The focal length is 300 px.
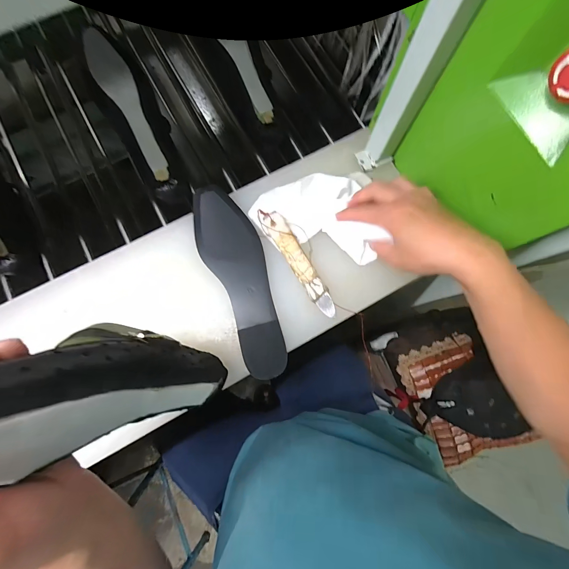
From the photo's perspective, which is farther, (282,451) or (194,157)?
(194,157)

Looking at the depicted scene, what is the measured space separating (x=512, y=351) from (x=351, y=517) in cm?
21.6

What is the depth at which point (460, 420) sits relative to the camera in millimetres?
552

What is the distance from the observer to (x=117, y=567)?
0.227 meters

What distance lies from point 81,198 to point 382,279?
699 millimetres

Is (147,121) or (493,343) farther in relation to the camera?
(147,121)

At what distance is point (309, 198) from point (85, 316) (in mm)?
351

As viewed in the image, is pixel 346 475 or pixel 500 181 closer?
pixel 346 475

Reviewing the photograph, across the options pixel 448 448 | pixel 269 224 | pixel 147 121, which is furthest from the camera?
pixel 448 448

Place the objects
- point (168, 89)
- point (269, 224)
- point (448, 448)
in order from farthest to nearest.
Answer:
point (168, 89) → point (448, 448) → point (269, 224)

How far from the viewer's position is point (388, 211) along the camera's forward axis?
33.9 cm

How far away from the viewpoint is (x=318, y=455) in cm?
30.7

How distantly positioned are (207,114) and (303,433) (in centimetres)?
80.5

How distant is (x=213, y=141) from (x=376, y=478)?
78.9cm

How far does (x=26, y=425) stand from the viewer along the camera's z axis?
0.147 metres

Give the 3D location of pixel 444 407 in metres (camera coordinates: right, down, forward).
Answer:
(0.295, 0.227, 0.545)

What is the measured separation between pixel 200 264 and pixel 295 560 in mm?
323

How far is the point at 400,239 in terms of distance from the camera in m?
0.326

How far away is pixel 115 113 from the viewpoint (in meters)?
0.446

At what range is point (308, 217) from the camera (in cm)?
41.9

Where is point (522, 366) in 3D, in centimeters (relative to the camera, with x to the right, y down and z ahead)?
(23.4, 8.1, 29.1)

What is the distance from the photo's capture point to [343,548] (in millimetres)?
209

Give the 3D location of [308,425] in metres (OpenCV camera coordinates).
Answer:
(0.030, 0.175, 0.367)
